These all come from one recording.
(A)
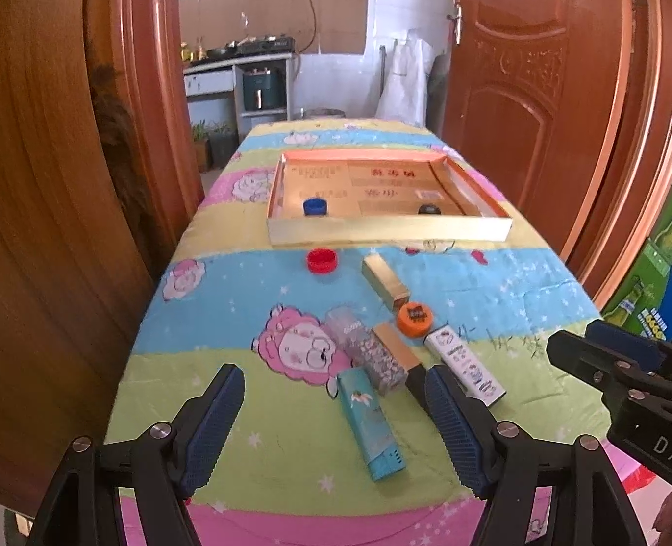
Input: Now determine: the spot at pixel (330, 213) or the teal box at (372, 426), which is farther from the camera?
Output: the spot at pixel (330, 213)
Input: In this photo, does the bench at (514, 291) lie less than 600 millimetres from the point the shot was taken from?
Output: yes
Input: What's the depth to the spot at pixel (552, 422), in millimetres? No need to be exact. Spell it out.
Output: one hundred seventy-one millimetres
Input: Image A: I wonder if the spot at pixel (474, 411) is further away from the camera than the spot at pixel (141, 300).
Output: no
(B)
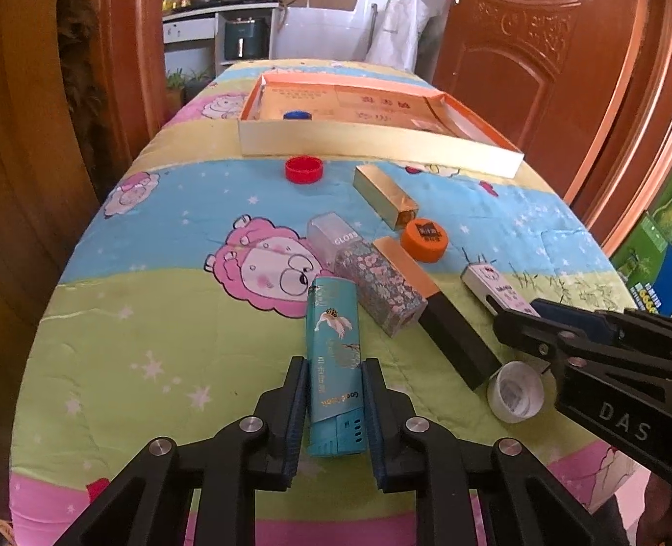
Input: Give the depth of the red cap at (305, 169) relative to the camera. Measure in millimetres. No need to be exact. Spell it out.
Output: two hundred thirty-four millimetres
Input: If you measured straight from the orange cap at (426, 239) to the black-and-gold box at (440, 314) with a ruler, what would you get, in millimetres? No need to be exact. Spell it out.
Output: fifty-six millimetres
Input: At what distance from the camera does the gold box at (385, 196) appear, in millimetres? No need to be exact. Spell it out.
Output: two hundred millimetres
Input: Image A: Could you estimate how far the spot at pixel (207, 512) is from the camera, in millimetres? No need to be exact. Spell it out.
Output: one hundred thirty millimetres
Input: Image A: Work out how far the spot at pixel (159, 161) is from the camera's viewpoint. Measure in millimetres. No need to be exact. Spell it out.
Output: three hundred sixteen millimetres
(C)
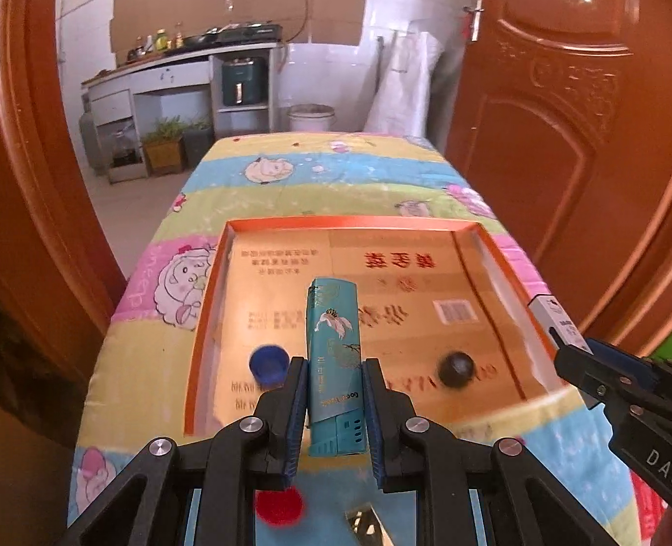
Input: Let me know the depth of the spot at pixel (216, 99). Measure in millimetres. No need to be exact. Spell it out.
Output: one thousand three hundred eighty-eight millimetres
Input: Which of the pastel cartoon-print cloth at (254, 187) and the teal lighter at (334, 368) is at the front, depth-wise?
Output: the teal lighter
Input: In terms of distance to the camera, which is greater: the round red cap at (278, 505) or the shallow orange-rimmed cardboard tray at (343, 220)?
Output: the shallow orange-rimmed cardboard tray
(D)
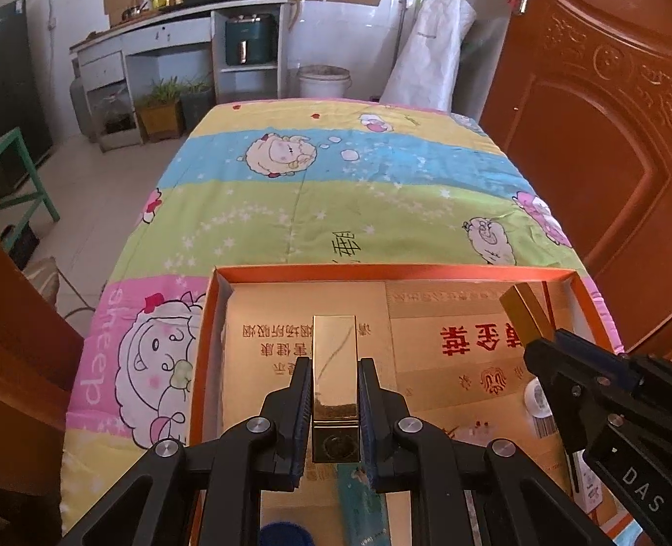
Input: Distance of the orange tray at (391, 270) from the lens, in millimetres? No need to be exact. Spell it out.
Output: one hundred ninety-seven millimetres
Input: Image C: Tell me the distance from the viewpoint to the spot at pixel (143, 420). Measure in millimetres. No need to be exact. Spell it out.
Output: one hundred seventy-five millimetres
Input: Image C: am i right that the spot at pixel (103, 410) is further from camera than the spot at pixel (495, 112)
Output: no
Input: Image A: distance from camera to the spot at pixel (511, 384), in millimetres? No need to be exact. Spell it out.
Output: two hundred two millimetres
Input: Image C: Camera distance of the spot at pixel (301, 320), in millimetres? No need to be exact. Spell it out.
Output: two hundred fifty-two millimetres
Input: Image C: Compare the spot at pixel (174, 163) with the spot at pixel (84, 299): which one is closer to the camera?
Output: the spot at pixel (84, 299)
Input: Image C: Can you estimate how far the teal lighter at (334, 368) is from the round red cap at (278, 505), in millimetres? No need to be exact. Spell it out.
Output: one hundred twelve millimetres
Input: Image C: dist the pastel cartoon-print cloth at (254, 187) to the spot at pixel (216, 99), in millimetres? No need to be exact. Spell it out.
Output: one thousand three hundred eighty-three millimetres
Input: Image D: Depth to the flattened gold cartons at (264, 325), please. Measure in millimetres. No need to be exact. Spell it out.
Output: one hundred seventy-eight millimetres
